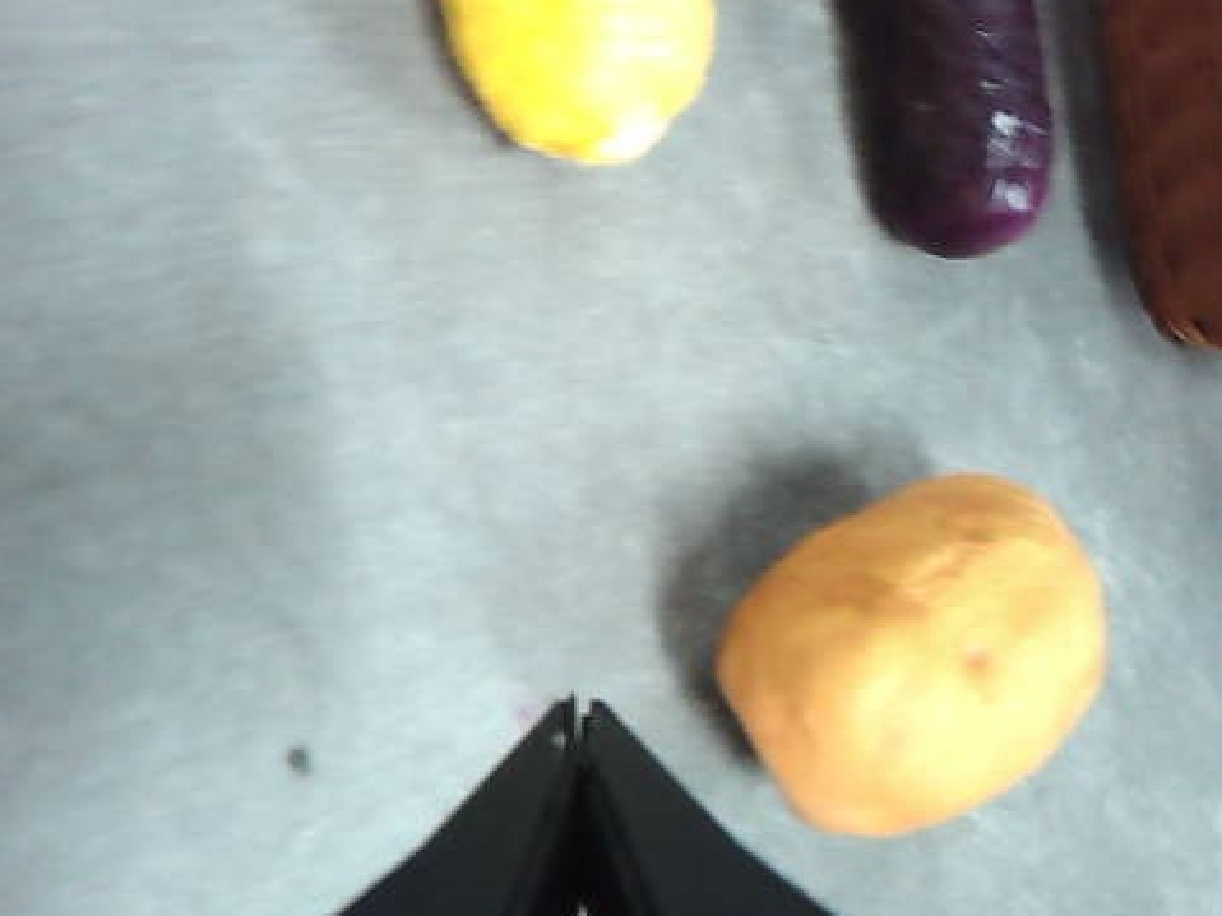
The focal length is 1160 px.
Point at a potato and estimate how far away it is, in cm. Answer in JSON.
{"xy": [914, 649], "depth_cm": 20.2}
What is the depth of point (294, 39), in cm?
20.5
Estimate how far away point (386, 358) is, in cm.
20.8
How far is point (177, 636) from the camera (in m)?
0.182
